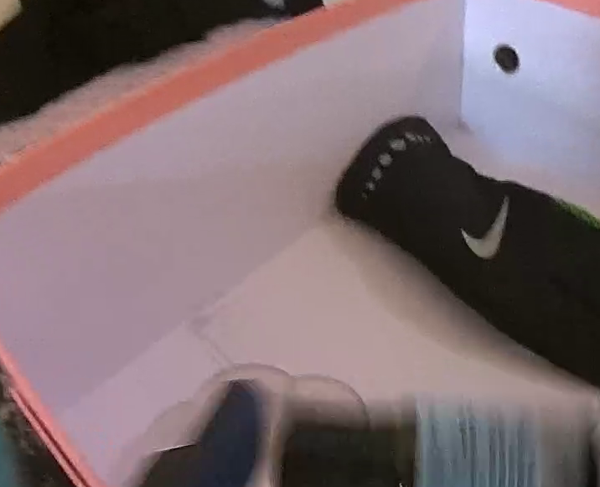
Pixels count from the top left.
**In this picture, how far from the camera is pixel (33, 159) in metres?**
0.209m

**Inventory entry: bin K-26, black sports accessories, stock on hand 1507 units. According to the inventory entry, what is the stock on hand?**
1507 units

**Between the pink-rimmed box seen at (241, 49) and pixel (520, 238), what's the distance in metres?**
0.171m

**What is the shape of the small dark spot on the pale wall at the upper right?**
The spot is approximately round.

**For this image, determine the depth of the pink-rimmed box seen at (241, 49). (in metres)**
0.257m

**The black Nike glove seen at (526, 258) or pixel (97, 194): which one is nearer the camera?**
Pixel (97, 194)

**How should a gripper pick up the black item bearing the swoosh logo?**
Grasp it gently across its narrower width.

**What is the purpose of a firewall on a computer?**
A firewall monitors network traffic and blocks connections that are not permitted.

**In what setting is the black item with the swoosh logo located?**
It lies inside an open, pale-walled container with a pinkish-orange rim.

